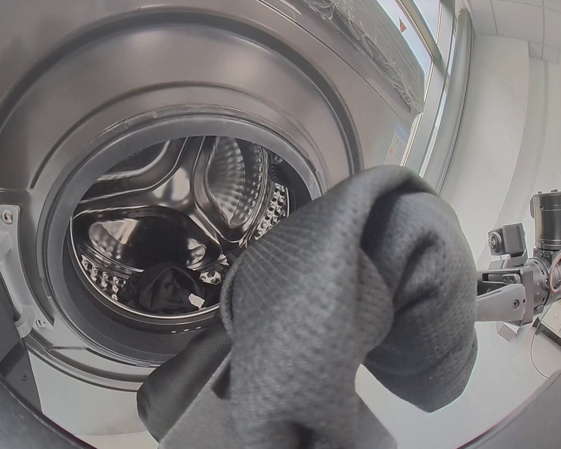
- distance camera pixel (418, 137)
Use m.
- 1.603 metres.
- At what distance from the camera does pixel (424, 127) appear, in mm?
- 1571 millimetres.
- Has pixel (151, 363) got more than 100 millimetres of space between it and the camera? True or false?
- True.
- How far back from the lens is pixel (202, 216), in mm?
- 480 millimetres.
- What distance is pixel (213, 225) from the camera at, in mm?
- 512 millimetres.
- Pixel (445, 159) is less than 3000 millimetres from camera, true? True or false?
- True.
